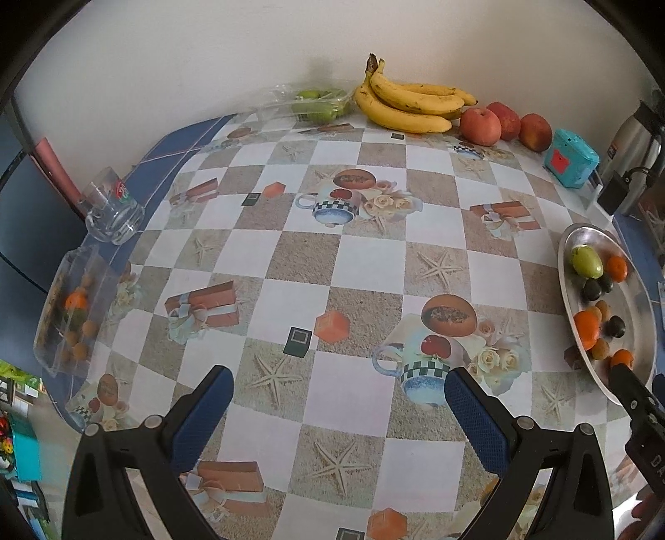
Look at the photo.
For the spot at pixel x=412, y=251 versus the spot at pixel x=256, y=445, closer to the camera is the spot at pixel x=256, y=445.
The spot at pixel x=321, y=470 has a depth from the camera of 6.4 inches.
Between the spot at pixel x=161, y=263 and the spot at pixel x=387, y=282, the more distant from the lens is the spot at pixel x=161, y=263.
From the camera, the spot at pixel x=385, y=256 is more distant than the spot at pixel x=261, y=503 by 3.8 inches.
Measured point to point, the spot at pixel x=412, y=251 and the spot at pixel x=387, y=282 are 1.8 inches apart.
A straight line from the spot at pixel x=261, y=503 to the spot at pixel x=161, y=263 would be 11.7 inches long.
